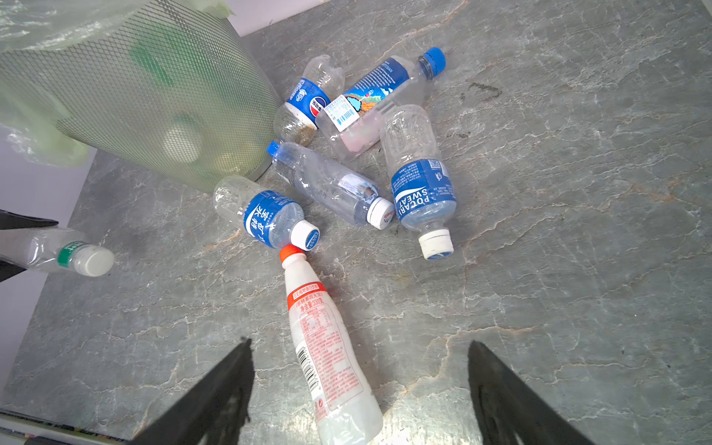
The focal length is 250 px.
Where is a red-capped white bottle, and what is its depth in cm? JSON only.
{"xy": [349, 418], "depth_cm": 21.0}
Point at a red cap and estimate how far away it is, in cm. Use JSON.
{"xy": [290, 249], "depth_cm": 31.3}
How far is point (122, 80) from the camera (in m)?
0.233
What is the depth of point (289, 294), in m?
0.279
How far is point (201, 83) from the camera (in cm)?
28.5
